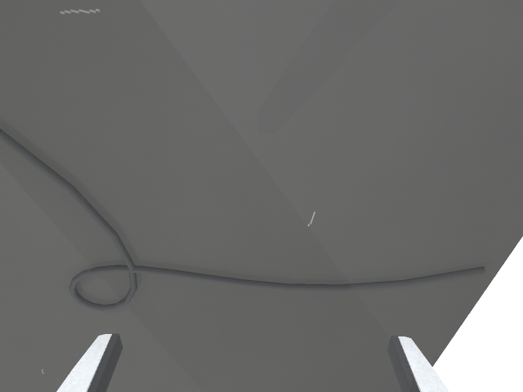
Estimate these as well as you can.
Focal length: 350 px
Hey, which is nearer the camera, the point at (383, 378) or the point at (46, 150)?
point at (46, 150)
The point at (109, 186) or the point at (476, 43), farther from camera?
point at (109, 186)
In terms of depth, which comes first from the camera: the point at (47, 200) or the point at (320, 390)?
point at (47, 200)
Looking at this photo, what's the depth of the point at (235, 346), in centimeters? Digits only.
20.0
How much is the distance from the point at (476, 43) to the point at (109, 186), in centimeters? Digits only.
15.3
